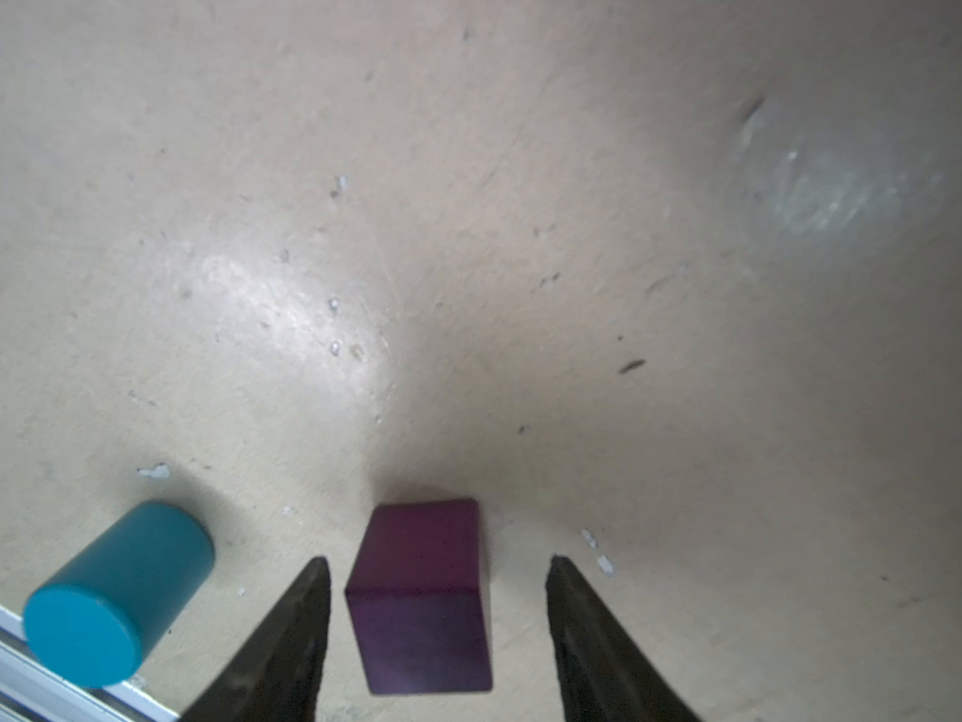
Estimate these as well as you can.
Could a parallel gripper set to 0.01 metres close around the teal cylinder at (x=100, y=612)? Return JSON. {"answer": false}
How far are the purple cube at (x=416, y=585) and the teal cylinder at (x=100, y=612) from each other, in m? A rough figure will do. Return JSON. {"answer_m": 0.08}
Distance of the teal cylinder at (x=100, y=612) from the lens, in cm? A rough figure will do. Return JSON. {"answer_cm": 9}
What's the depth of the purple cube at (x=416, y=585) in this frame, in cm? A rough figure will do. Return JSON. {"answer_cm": 9}
